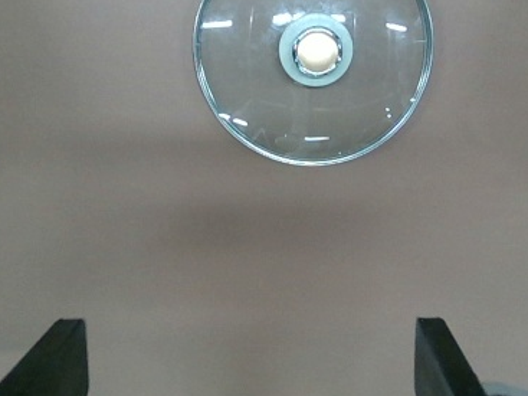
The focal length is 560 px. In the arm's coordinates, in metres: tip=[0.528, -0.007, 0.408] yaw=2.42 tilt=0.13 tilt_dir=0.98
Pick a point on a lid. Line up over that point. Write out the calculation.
Lid: at (314, 35)
Spot straight below the gripper: (270, 92)
Offset right in the picture: about 0.043 m
Offset up in the picture: about 0.060 m
Picture right, in the arm's axes = (cos(yaw), sin(yaw)) = (cos(2.42), sin(2.42)) = (-0.751, 0.661)
Picture up, in the arm's axes = (-sin(yaw), cos(yaw)) = (-0.661, -0.751)
Move = offset right * picture right + offset up * picture up = 0.043 * (-0.751, 0.661) + 0.060 * (-0.661, -0.751) = (-0.072, -0.017) m
New position = tip + move = (0.528, -0.007) + (-0.072, -0.017) = (0.456, -0.024) m
Distance to move = sqrt((-0.072)^2 + (-0.017)^2) = 0.074 m
Lined up to begin with (within 0.02 m)? 0.074 >= 0.02, so no
